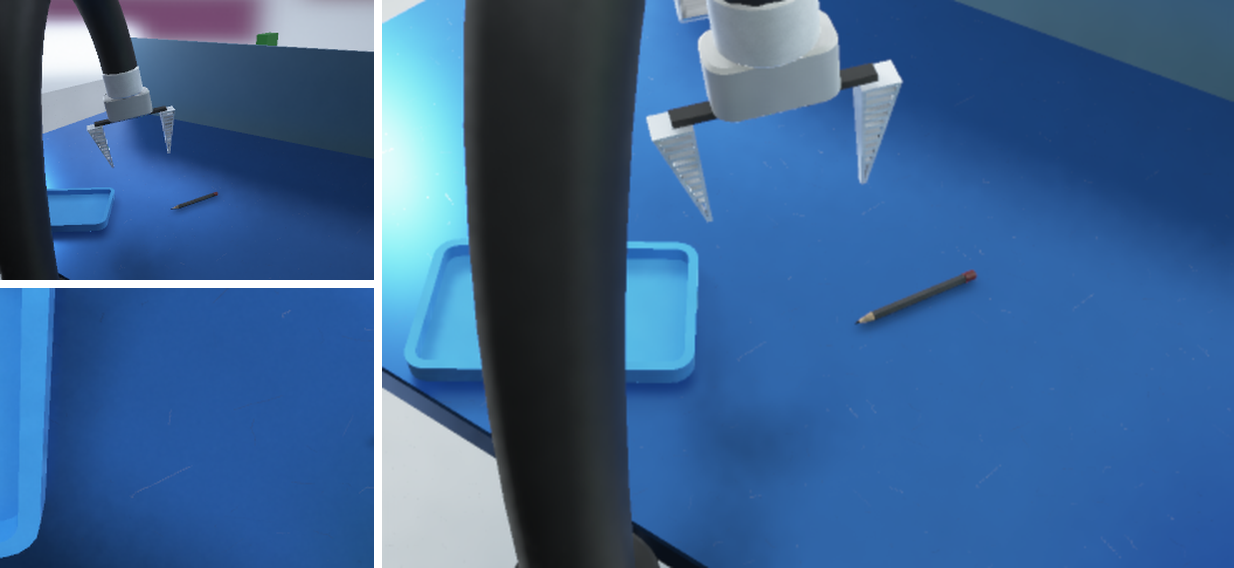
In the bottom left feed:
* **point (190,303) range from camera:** 0.196m.
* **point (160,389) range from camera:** 0.214m.
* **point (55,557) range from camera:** 0.256m.
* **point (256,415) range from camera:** 0.222m.
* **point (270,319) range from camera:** 0.201m.
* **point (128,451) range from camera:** 0.228m.
